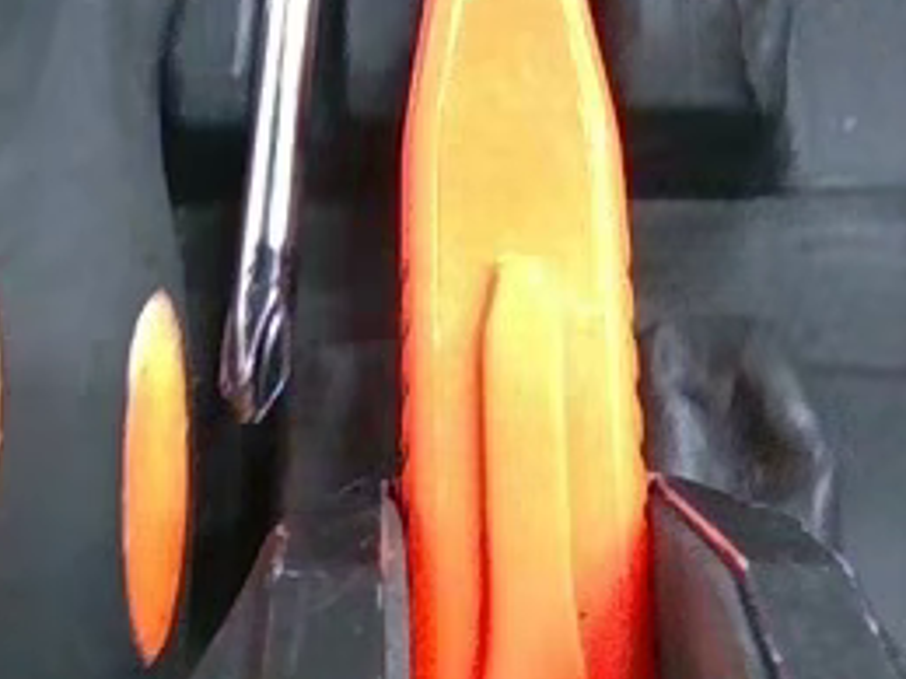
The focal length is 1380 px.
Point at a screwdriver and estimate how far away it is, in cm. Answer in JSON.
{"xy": [522, 418], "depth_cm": 8.9}
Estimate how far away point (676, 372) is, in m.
0.110
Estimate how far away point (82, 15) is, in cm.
11.6
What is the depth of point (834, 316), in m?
0.120
